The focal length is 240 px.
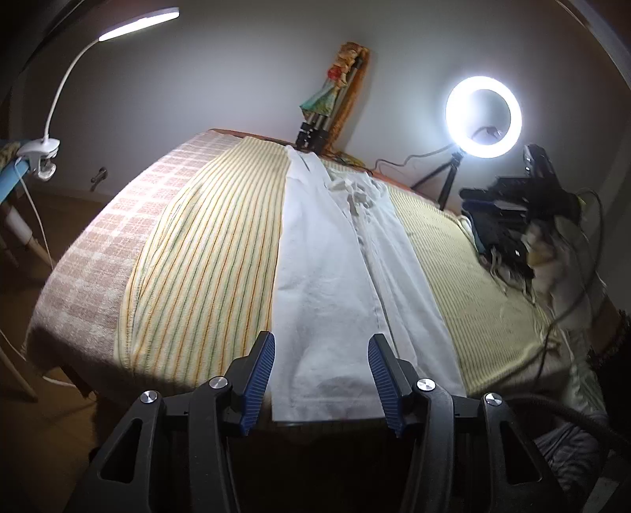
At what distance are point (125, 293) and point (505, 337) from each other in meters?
0.54

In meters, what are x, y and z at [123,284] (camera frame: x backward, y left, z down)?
(-0.171, 0.182, 0.012)

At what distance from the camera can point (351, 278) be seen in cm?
26.8

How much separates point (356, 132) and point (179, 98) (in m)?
0.54

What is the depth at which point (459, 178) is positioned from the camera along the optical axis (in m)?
0.69

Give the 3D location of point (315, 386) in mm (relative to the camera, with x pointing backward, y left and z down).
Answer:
(-169, 2, 87)

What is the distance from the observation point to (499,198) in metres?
0.25

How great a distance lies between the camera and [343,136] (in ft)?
2.01

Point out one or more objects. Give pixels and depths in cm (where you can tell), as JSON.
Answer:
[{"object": "clamp lamp", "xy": [40, 154]}, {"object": "ring light", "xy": [483, 112]}, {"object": "white shirt", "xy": [327, 276], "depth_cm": 25.6}, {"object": "yellow striped sheet", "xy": [197, 260], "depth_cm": 22.1}]

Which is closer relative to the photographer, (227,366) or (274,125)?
(227,366)

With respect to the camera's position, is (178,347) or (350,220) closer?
(178,347)

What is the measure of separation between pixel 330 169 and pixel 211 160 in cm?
26.0

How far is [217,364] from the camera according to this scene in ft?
0.53

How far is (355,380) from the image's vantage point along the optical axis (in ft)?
0.59

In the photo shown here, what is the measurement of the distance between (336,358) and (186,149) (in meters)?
0.48

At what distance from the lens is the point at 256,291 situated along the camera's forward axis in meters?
0.22

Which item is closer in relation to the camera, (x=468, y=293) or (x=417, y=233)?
(x=468, y=293)

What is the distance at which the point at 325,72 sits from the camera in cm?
47.2
